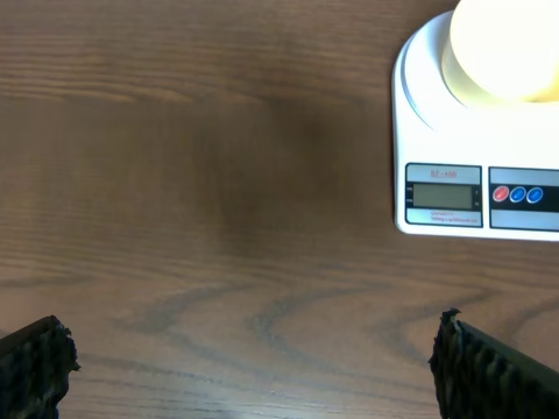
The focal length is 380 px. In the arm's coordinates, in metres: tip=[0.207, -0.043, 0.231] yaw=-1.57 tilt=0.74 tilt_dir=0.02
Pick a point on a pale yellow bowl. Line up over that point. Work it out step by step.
Pale yellow bowl: at (526, 45)
Where the gripper would land: (258, 326)
Gap right in the image ≈ 0.236 m
Gap up in the image ≈ 0.238 m
Image right, in the arm's axes = (cos(yaw), sin(yaw)) = (cos(-1.57), sin(-1.57)) = (0.001, -1.000)
Image up, in the arm's axes = (-sin(yaw), cos(yaw)) = (1.000, 0.001)
Move = gap right × image right + gap up × image up = 0.236 × (0.001, -1.000) + 0.238 × (1.000, 0.001) = (0.238, -0.236) m
Goal = tip + move = (0.207, -0.043) + (0.238, -0.236) = (0.445, -0.279) m
Distance to move = √(0.238² + (-0.236)²) = 0.335 m
Lined up before moving (within 0.02 m)? 0.335 ≥ 0.02, so no
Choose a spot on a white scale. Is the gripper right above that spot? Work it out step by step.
White scale: at (482, 176)
Where the gripper would land: (258, 326)
Gap right in the image ≈ 0.197 m
Gap up in the image ≈ 0.128 m
Image right, in the arm's axes = (cos(yaw), sin(yaw)) = (cos(-1.57), sin(-1.57)) = (0.001, -1.000)
Image up, in the arm's axes = (-sin(yaw), cos(yaw)) = (1.000, 0.001)
Move = gap right × image right + gap up × image up = 0.197 × (0.001, -1.000) + 0.128 × (1.000, 0.001) = (0.128, -0.197) m
Goal = tip + move = (0.207, -0.043) + (0.128, -0.197) = (0.335, -0.240) m
Distance to move = √(0.128² + (-0.197)²) = 0.235 m
Lined up (within 0.02 m)? 0.235 ≥ 0.02, so no
